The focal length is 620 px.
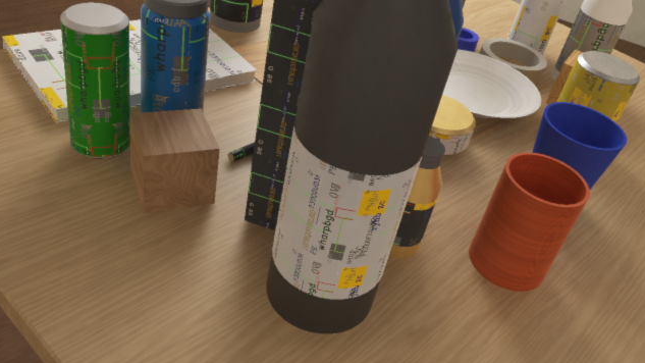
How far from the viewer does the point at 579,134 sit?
65.3 cm

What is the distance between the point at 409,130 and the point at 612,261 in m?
0.350

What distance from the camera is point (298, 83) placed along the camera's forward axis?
0.459m

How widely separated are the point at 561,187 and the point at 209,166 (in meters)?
0.310

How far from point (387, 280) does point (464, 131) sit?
0.225 m

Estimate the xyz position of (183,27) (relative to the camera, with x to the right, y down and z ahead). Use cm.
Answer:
(-12.0, -13.4, 54.5)

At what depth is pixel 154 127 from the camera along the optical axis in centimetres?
53.7

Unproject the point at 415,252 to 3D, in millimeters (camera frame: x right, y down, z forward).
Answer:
(84, 64, 558)

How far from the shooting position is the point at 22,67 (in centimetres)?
67.2

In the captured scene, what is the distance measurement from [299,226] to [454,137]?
305mm

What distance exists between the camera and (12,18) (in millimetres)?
1999

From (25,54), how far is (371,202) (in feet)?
1.545

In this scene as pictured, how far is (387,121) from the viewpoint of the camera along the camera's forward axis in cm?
35.7

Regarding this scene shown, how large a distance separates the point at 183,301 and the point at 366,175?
7.42 inches

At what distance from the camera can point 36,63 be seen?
2.189 ft

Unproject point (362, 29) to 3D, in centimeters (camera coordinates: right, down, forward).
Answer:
(2.1, -8.2, 33.2)

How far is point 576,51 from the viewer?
84.3 cm

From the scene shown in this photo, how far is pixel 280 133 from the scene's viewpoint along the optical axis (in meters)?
0.489
